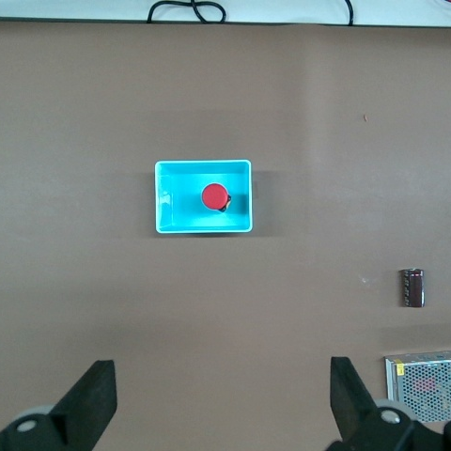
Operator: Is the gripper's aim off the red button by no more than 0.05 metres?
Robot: Nope
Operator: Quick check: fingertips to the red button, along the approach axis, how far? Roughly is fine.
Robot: 0.39 metres
